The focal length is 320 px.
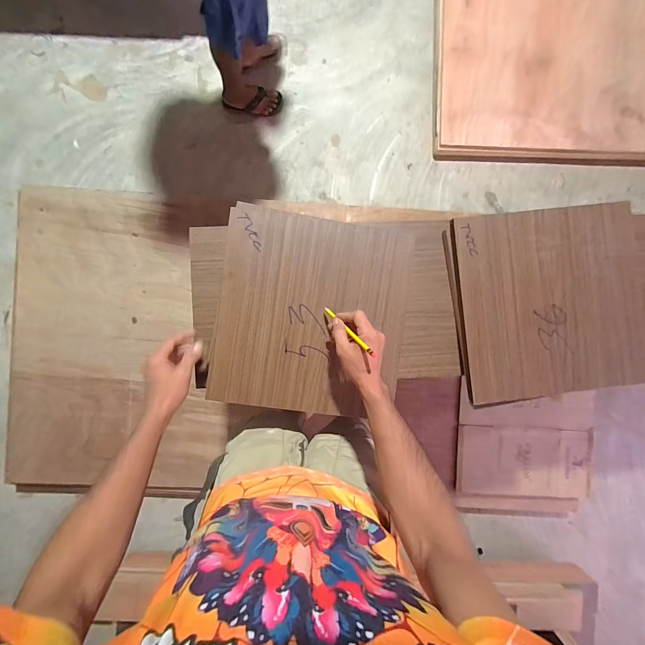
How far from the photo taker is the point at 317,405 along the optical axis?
65.7 cm

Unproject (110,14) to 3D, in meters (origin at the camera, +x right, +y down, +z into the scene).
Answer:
(-0.959, -1.396, 1.459)

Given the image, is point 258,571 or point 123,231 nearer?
point 258,571

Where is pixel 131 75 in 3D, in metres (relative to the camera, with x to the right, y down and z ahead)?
(-0.837, -1.086, 1.416)

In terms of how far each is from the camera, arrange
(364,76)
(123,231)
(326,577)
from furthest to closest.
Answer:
(364,76), (123,231), (326,577)

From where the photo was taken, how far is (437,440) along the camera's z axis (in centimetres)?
139.2

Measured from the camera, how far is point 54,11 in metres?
1.39

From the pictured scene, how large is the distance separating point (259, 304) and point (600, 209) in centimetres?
73.8

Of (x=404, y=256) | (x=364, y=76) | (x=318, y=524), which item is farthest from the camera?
(x=364, y=76)

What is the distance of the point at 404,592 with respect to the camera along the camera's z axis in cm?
28.3

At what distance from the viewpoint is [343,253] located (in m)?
0.66

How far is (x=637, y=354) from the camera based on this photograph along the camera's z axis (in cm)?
68.0

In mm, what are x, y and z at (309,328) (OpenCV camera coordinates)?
(-27, 11, 655)

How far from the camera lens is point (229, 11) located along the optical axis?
901mm

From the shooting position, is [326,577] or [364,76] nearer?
[326,577]

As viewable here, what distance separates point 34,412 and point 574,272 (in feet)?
6.39

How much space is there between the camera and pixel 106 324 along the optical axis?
1.35 meters

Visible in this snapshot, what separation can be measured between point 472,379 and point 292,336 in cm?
38.6

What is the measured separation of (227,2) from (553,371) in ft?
4.08

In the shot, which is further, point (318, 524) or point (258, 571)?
point (318, 524)

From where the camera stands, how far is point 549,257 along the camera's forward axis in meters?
0.67

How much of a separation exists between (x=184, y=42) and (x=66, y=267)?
3.640 ft

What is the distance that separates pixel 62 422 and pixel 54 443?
0.275 ft
